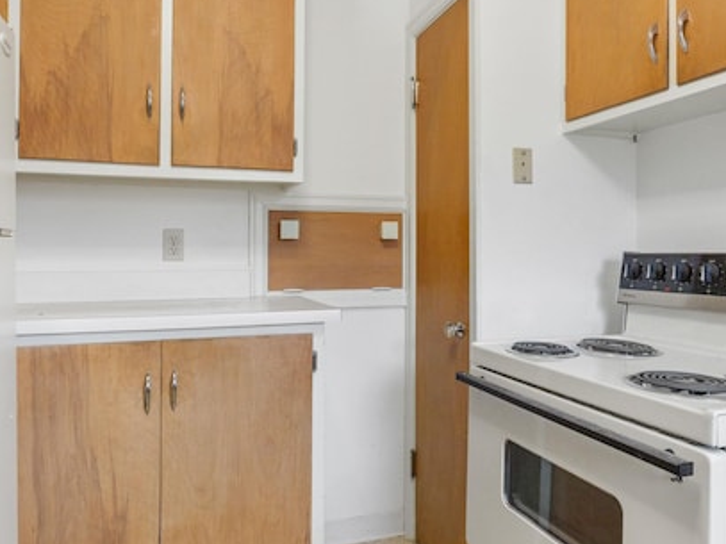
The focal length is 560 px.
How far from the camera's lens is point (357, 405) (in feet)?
7.53

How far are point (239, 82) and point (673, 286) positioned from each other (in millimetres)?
1427

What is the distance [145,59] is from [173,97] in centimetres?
13

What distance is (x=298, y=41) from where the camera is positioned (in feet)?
5.92

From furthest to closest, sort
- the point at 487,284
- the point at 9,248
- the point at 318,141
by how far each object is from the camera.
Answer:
1. the point at 318,141
2. the point at 487,284
3. the point at 9,248

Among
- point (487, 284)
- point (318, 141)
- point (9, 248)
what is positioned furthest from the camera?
point (318, 141)

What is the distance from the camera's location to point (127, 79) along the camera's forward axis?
5.40ft

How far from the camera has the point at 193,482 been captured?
1509mm

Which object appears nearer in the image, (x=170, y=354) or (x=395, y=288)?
(x=170, y=354)

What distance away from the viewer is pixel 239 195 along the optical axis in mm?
2060

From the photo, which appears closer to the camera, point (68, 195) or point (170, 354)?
point (170, 354)

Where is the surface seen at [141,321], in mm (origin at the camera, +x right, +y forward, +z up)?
(-561, 1432, -126)

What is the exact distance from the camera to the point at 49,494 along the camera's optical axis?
1.39 m

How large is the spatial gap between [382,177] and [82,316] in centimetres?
127

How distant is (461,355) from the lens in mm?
1905

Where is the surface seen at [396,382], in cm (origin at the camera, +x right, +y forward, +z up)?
(14, 234, -46)

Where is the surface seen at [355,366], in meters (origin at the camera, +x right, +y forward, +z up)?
(-0.03, 2.28, -0.38)

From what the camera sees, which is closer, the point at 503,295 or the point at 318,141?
the point at 503,295

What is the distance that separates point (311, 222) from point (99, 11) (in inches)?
38.4

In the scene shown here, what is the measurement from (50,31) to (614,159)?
5.88ft

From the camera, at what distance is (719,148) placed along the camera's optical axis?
1.58 meters

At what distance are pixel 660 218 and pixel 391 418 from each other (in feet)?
4.19

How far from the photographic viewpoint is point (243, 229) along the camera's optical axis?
207 cm
